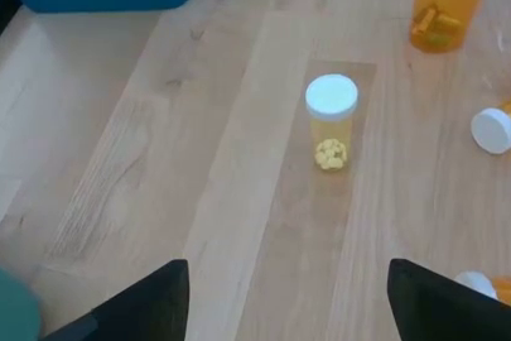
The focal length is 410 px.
Edge to edge, how wide is the white cap at pixel [332, 95]? In cm, please.
=> 2.6 cm
Depth of the white cap at pixel [332, 95] from the viewer? In cm, please.
=> 20.8 cm
Tell me how far into the scene the pale orange medicine bottle at pixel [504, 123] sits, measured from the camera. In cm, please.
=> 22.3 cm
